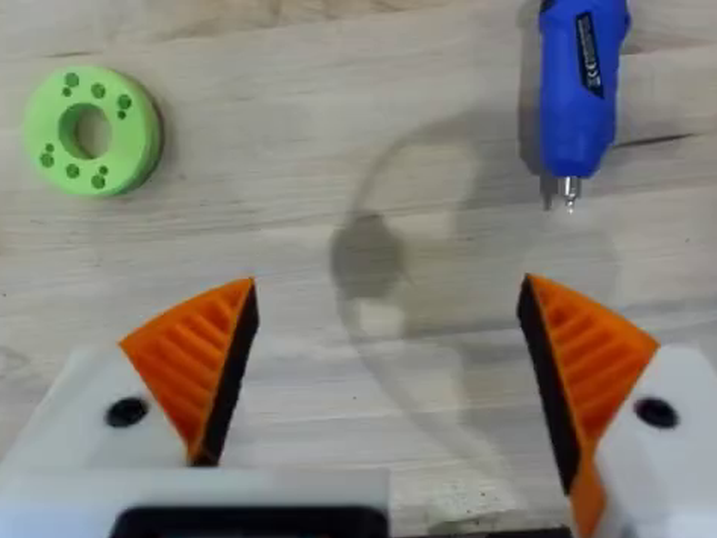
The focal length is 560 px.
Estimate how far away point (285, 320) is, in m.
0.407
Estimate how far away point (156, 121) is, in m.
0.386
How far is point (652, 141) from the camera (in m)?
0.375
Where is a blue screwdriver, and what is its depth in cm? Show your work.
Location: (582, 84)
Edge pixels: (538, 102), (616, 102)
Apparent size = 616 − 538 = 78 px
Actual size ≈ 4.5 cm
Distance from the camera = focal length × actual size / apparent size = 560 × 4.5 / 78 = 32.3 cm
